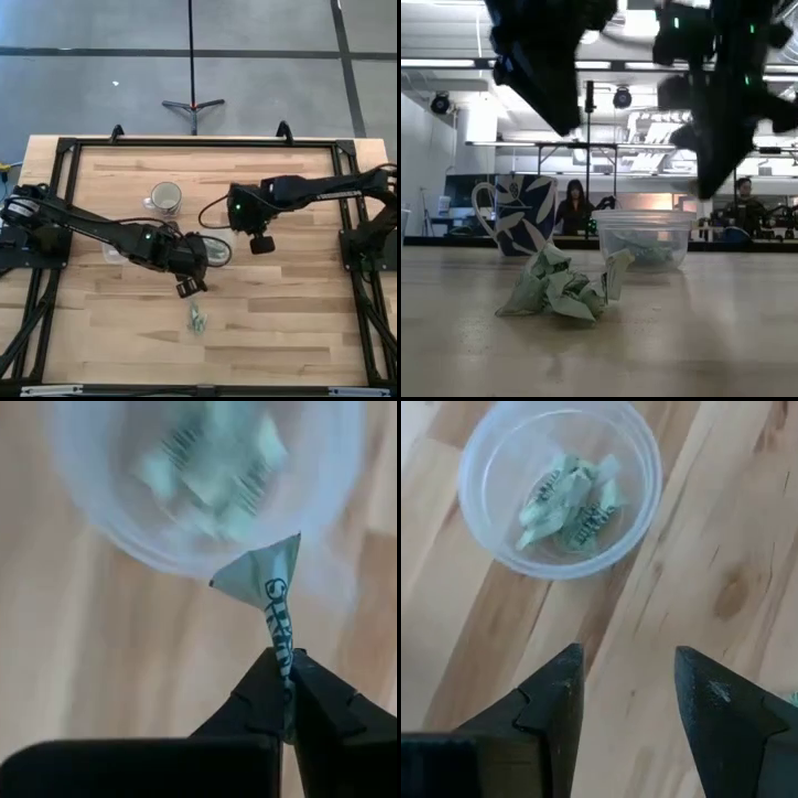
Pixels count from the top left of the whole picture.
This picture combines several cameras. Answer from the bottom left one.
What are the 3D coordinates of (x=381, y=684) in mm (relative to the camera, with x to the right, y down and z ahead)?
(97, 45, 178)

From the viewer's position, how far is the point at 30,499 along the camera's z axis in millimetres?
182

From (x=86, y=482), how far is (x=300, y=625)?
0.126m

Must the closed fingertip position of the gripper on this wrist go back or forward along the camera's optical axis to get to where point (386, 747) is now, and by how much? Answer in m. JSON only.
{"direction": "back", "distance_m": 0.066}

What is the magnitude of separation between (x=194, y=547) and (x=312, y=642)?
77mm

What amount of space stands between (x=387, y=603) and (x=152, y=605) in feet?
0.395

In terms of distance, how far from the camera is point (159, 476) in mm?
177

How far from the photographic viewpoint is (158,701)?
0.185 metres

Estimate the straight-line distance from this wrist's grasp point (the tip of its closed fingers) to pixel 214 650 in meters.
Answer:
0.078

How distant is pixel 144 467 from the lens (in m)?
0.177

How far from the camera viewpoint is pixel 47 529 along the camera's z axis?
0.600 feet

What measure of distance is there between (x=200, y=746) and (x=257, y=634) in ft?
0.484

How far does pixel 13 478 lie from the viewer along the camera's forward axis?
0.182 m

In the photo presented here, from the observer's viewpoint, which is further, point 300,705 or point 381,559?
point 381,559

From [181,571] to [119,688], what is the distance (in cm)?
6.6

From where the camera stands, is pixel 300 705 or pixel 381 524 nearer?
pixel 300 705

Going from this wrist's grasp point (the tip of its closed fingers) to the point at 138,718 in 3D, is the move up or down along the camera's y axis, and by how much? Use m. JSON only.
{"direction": "down", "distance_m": 0.041}

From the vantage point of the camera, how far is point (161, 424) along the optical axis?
176mm

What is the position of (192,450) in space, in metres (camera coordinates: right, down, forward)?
(-0.002, -0.072, 0.175)

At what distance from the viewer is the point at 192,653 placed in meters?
0.183

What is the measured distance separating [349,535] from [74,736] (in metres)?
0.171

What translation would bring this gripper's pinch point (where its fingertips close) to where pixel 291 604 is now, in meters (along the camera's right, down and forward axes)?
(0.021, -0.016, 0.072)

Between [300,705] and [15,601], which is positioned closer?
[300,705]

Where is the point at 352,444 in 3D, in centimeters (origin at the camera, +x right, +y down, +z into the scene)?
(7.7, -7.8, 17.1)

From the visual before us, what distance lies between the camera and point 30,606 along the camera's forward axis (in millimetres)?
186
